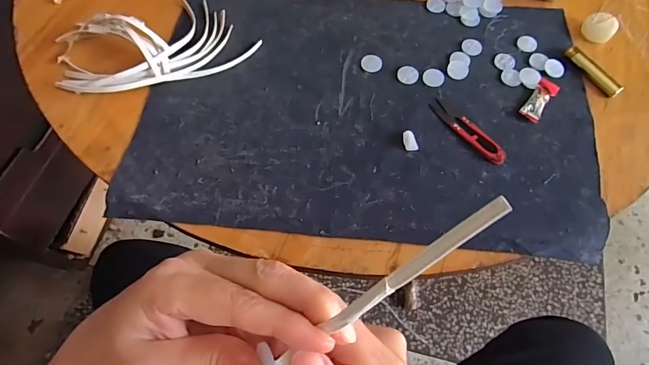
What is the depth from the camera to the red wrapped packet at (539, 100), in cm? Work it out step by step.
Edge pixels: (551, 81), (526, 119)
Physical span parallel to the image plane ≈ 5.5 cm
Apparent span = √((551 - 526)² + (119 - 81)²) = 45 px
Focal length ≈ 390 px
Distance = focal length · physical span / apparent span = 390 · 5.5 / 45 = 47.7 cm
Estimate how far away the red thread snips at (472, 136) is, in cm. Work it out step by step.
Edge pixels: (433, 100), (504, 161)
Physical span parallel to the image plane ≈ 10.5 cm
Apparent span = √((504 - 433)² + (161 - 100)²) = 94 px
Distance = focal length · physical span / apparent span = 390 · 10.5 / 94 = 43.6 cm
